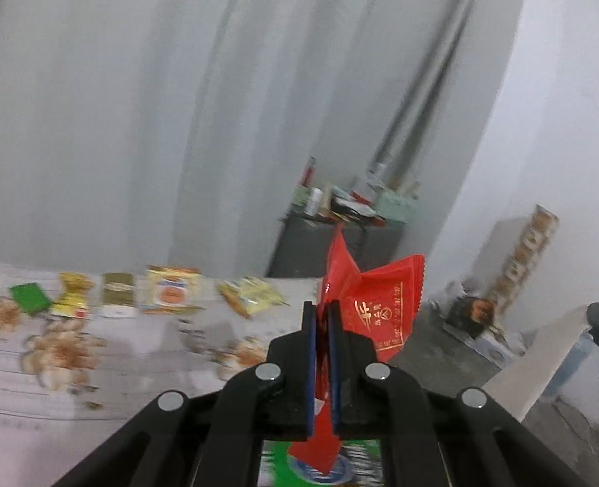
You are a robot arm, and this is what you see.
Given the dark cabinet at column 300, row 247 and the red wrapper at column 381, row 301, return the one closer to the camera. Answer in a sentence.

In the comparison between the dark cabinet at column 300, row 247 and the red wrapper at column 381, row 301, the closer to the camera is the red wrapper.

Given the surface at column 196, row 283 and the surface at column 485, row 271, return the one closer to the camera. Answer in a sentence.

In the comparison between the surface at column 196, row 283 and the surface at column 485, row 271, the closer to the camera is the surface at column 196, row 283.

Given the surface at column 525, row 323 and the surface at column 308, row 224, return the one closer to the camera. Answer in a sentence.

In the comparison between the surface at column 525, row 323 and the surface at column 308, row 224, the closer to the camera is the surface at column 308, row 224.

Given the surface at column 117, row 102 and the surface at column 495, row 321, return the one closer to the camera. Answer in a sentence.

In the comparison between the surface at column 117, row 102 and the surface at column 495, row 321, the closer to the camera is the surface at column 117, row 102.

